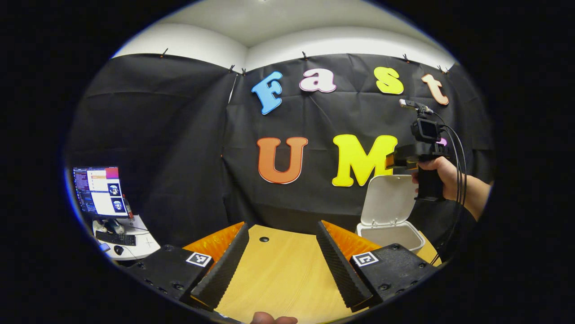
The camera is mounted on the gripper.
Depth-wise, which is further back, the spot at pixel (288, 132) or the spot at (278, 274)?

The spot at pixel (288, 132)

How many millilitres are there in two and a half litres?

There are 2,500 millilitres in two and a half litres.

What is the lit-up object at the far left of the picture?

A computer monitor

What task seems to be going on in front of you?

Someone seems to be holding a hand-held gripper device near an open white bin, perhaps to demonstrate or record its use.

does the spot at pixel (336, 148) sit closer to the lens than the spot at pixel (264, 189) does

Yes

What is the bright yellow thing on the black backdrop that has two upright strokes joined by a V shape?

It is a large decorative letter M.

